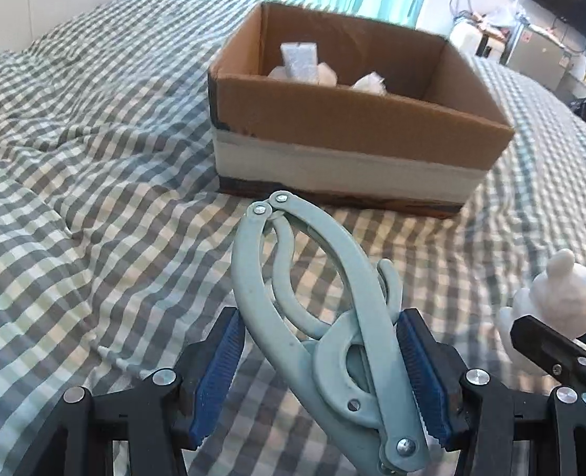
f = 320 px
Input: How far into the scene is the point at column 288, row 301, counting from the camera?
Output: 119 mm
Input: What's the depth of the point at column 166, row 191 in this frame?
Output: 238 mm
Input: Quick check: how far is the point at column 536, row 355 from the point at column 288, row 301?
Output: 116 mm
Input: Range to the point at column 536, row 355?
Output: 109 mm
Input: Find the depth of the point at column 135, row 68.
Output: 350 mm
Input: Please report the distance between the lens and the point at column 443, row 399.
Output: 67 mm
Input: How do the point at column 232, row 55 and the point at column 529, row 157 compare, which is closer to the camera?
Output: The point at column 232, row 55
